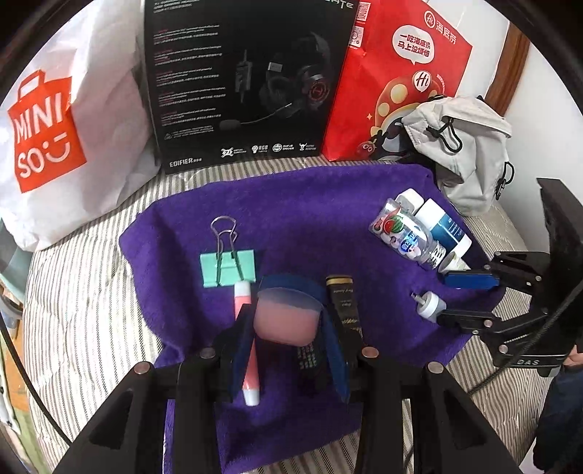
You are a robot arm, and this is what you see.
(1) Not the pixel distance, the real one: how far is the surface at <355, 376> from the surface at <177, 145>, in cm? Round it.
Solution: roughly 26 cm
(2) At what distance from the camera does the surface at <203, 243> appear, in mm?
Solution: That's 183 mm.
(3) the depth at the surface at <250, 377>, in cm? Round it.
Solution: It's roughly 13 cm from the lens.
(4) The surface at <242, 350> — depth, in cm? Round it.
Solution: 9 cm.
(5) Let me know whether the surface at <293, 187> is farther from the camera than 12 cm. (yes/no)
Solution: yes
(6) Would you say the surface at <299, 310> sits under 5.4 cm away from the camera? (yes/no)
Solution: no
